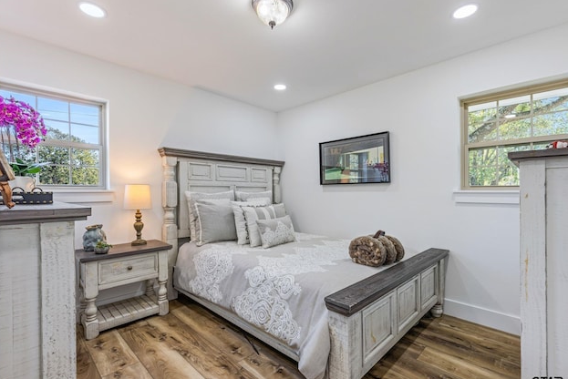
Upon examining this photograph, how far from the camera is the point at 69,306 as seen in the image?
1009 mm

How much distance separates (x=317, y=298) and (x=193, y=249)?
160 cm

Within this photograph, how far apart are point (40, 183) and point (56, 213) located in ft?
6.45

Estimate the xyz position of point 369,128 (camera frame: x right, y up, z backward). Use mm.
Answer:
(1001, 718, -3180)

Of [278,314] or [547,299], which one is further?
[278,314]

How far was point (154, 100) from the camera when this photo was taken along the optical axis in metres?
3.00

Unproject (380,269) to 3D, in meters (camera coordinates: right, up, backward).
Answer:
(0.72, -0.60, -2.03)

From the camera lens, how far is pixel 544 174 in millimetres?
1035

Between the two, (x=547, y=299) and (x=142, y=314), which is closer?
(x=547, y=299)

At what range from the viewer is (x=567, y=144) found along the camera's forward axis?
1.04 m

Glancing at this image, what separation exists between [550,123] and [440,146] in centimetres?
79

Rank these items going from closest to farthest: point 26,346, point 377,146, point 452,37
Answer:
point 26,346, point 452,37, point 377,146

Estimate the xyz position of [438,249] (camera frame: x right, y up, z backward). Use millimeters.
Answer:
(1481, -574, -2608)

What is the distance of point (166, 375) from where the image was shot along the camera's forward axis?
1751 millimetres

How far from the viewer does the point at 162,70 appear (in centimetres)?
285

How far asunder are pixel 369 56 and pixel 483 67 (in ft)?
3.25

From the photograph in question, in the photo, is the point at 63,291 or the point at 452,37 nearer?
the point at 63,291

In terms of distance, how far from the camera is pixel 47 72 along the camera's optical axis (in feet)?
7.77

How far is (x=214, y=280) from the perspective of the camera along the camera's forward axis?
241 centimetres

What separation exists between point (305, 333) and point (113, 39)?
2703 millimetres

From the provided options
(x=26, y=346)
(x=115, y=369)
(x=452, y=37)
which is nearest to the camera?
(x=26, y=346)

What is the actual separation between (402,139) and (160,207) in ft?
8.97

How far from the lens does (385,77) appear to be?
300 centimetres
